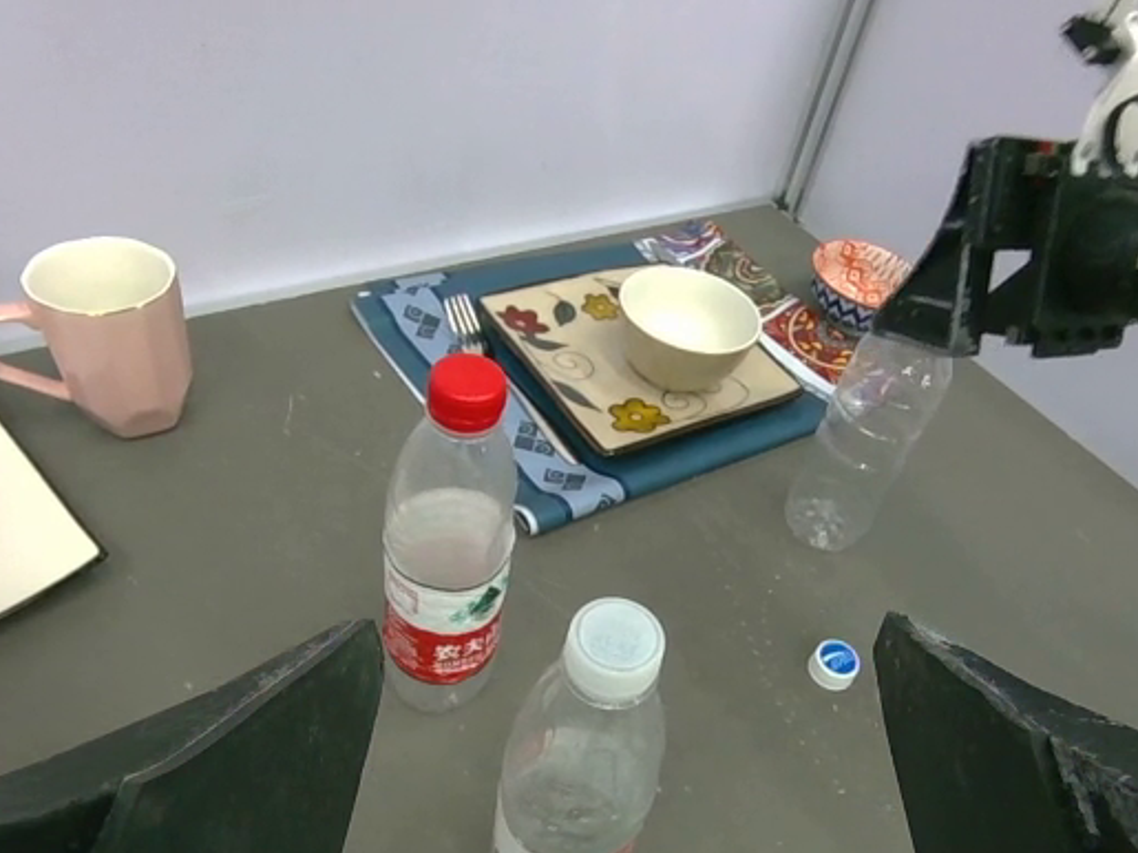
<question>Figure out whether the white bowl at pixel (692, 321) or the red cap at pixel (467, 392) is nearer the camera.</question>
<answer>The red cap</answer>
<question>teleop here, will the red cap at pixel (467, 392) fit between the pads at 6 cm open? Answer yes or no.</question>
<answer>Yes</answer>
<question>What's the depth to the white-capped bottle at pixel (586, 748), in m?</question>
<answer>0.303 m</answer>
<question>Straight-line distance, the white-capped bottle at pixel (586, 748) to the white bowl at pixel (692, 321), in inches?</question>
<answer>19.5 in</answer>
